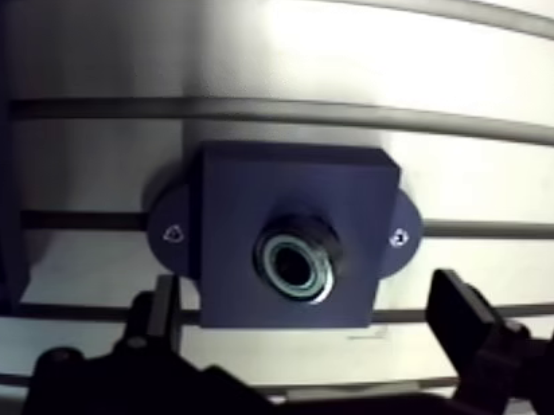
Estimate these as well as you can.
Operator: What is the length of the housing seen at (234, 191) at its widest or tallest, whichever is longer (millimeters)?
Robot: approx. 119 millimeters
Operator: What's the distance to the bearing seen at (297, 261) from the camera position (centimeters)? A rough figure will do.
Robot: approx. 19 centimeters
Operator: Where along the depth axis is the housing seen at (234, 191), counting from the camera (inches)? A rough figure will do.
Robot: approx. 7 inches
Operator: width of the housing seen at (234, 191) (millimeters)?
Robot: approx. 78 millimeters
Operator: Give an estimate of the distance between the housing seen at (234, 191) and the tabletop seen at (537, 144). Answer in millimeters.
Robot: approx. 148 millimeters
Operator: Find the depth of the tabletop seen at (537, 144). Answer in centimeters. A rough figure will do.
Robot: approx. 21 centimeters
